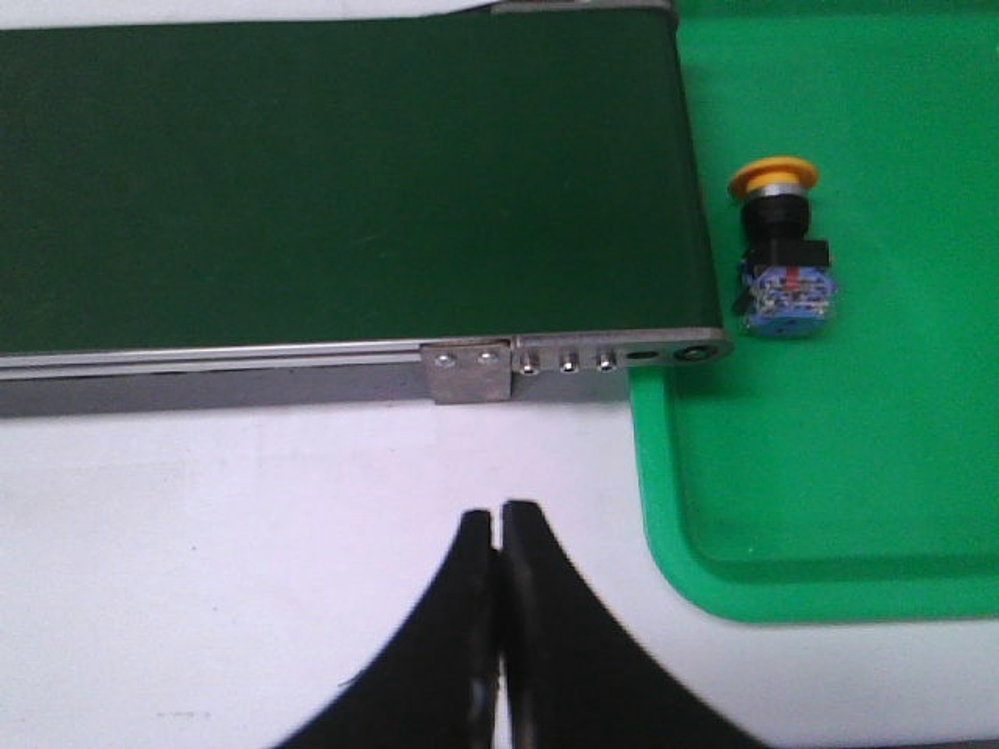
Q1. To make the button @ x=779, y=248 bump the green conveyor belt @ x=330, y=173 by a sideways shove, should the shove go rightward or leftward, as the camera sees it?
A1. leftward

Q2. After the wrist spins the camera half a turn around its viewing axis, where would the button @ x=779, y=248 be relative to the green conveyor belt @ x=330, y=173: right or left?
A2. left

